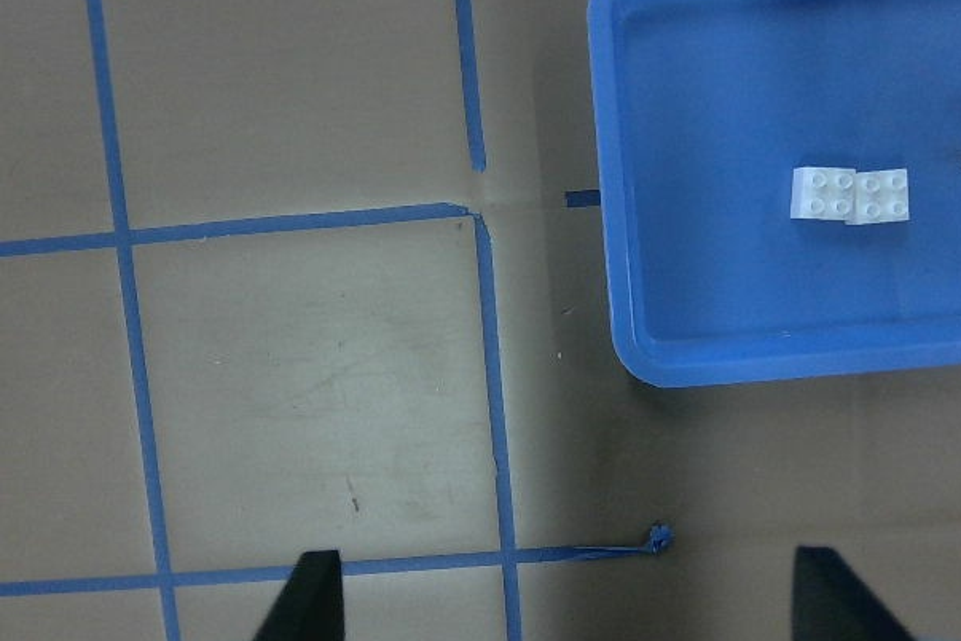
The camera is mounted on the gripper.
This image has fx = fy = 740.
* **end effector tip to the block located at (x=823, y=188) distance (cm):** 37.0
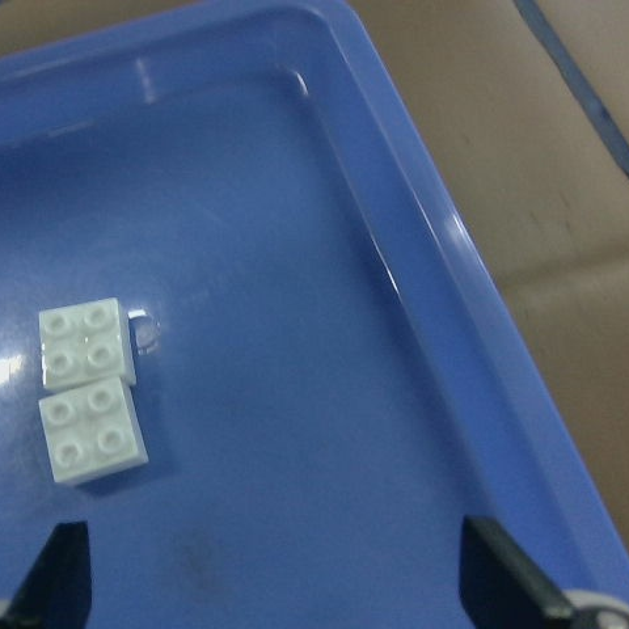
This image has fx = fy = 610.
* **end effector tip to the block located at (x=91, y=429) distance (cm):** 9.2
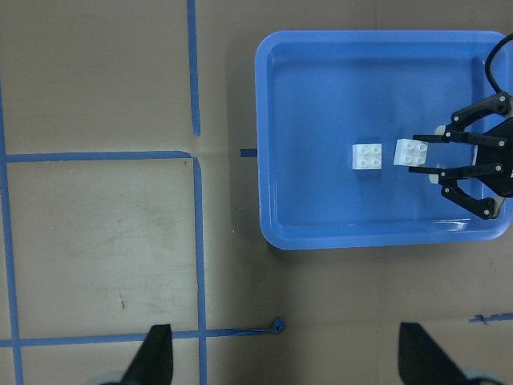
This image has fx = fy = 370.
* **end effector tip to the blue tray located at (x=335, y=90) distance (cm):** 38.8
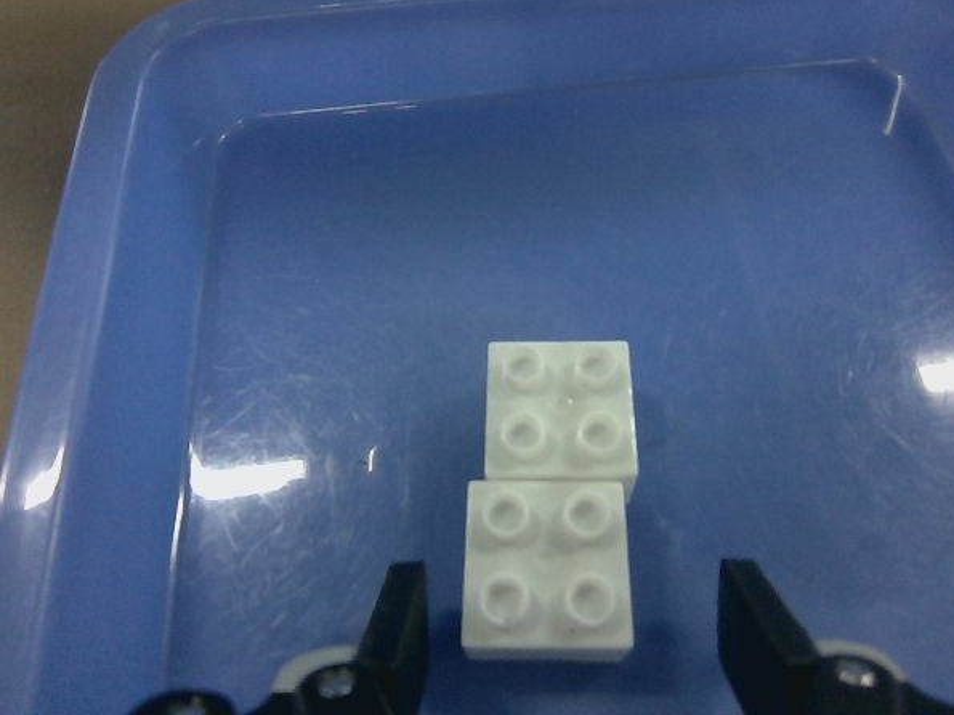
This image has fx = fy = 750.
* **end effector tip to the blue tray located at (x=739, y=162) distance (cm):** 13.7
